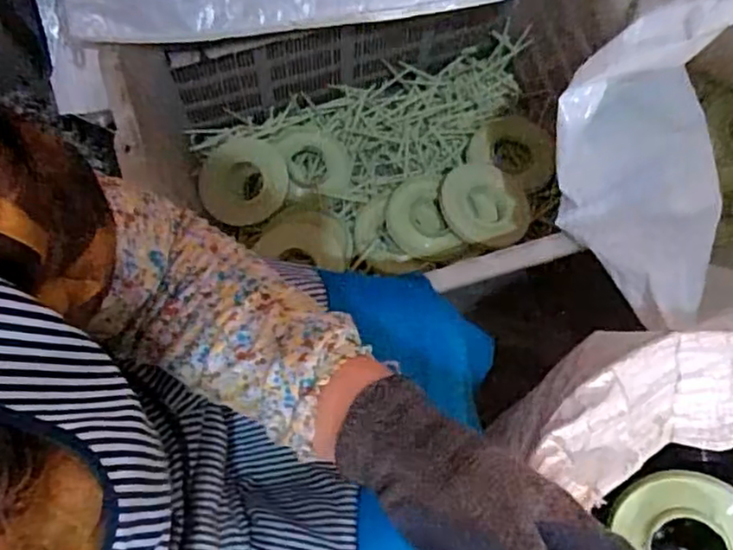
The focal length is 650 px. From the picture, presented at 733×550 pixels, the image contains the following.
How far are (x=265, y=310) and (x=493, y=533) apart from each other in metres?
0.168

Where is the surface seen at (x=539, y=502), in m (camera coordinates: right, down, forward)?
(0.078, 0.103, 0.297)

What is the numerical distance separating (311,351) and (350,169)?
2.353 feet

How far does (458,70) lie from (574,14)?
0.626 feet

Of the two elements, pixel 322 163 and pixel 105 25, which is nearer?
pixel 105 25

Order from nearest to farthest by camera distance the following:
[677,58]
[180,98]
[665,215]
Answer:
[677,58], [665,215], [180,98]

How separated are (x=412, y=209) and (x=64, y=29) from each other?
0.508m

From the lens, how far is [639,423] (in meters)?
0.566

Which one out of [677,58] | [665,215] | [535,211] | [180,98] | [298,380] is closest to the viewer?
[298,380]

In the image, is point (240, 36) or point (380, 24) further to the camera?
point (380, 24)

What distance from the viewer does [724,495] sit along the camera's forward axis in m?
0.608

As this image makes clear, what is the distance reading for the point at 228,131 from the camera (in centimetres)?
100.5

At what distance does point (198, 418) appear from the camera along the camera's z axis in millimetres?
467

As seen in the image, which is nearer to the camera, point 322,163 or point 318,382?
point 318,382

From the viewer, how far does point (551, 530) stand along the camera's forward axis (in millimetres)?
294

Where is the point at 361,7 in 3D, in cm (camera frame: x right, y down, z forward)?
(-0.7, -35.0, 84.7)

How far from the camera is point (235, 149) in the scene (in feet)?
3.172

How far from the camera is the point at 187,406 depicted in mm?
463

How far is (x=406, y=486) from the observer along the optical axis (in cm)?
30.8

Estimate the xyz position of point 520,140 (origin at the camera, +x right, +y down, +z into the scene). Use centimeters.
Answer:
(23.4, -20.5, 100.5)

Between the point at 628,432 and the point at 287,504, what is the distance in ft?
0.958

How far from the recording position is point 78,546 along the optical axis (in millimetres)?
269

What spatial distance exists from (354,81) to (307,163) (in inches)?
5.94
